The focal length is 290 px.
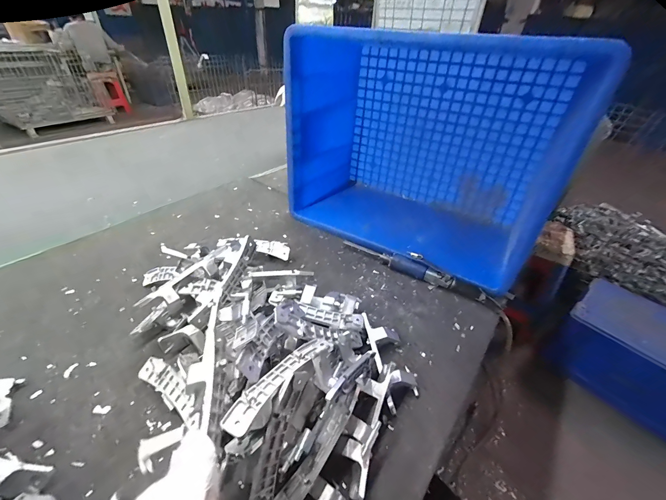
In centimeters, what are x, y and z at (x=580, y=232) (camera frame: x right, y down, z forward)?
(135.6, -9.4, 160.6)

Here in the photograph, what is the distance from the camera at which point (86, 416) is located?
37.4 centimetres

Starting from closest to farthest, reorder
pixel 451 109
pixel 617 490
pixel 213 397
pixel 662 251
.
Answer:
pixel 213 397 → pixel 451 109 → pixel 617 490 → pixel 662 251

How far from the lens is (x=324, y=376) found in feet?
1.09

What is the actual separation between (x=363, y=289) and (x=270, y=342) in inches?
10.52

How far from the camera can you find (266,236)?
0.72 m

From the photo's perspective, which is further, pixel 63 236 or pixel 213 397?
pixel 63 236

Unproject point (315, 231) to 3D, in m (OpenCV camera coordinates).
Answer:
(-0.043, -0.045, 0.735)

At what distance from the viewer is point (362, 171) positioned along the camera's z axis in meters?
0.94

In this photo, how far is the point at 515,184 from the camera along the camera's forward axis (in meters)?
0.72

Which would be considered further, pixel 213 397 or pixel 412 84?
pixel 412 84

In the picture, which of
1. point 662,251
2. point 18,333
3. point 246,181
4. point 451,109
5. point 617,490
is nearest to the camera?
point 18,333

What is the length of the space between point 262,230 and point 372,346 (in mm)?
419

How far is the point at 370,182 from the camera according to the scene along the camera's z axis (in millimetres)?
943

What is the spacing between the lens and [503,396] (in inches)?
54.01

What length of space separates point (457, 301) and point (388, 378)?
26.5 cm

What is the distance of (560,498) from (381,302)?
1.59 meters

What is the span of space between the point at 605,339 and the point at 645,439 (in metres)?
0.47

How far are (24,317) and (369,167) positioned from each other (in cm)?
84.7

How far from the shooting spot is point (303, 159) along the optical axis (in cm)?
73.0

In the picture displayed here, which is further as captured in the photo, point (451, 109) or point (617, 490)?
point (617, 490)

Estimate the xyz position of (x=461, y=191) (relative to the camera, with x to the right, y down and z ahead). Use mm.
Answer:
(357, -163, 815)

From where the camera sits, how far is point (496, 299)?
57.2 cm
